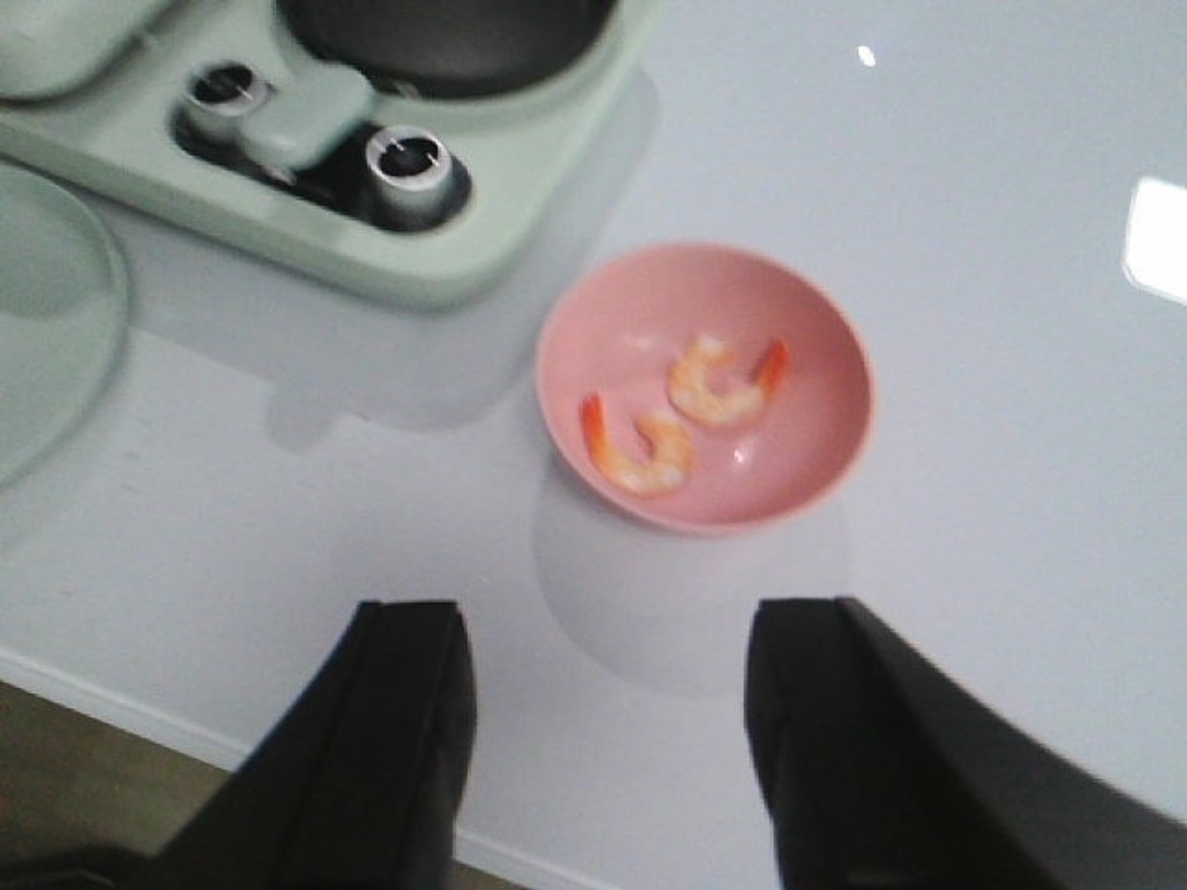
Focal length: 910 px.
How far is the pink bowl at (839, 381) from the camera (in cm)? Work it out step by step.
Real span ≈ 12.3 cm
Edge pixels: (657, 245), (750, 526)
Span in pixels = sqrt((750 - 657)^2 + (526 - 245)^2) = 296 px
Distance = focal length * real span / span in pixels = 910 * 12.3 / 296 = 37.8 cm
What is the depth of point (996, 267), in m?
0.473
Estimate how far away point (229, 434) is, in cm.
38.6
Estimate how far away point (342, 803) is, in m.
0.083
